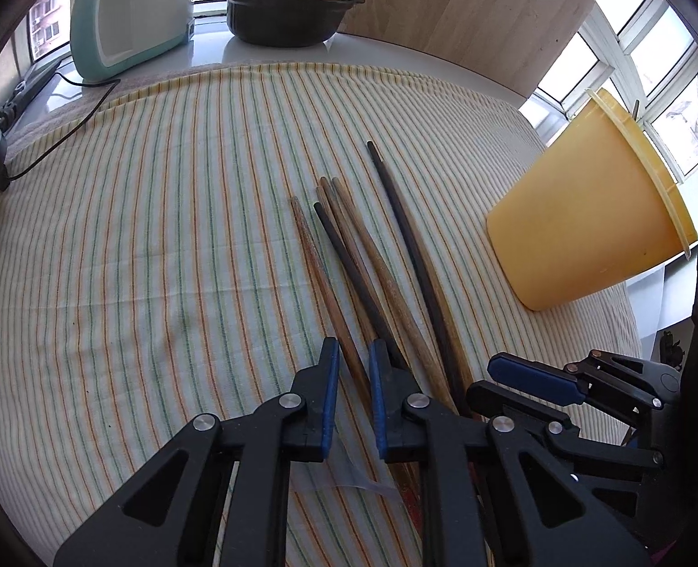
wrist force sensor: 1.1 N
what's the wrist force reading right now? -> The wrist force sensor reads 1.1 N.
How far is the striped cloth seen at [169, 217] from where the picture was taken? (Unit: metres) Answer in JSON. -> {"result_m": 0.127}
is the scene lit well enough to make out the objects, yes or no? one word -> Yes
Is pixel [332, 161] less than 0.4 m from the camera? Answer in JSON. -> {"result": true}
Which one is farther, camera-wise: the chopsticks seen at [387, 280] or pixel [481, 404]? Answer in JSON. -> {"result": "chopsticks seen at [387, 280]"}
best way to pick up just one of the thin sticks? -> pinch one gently across its width
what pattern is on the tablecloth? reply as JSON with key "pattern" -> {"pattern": "stripes"}
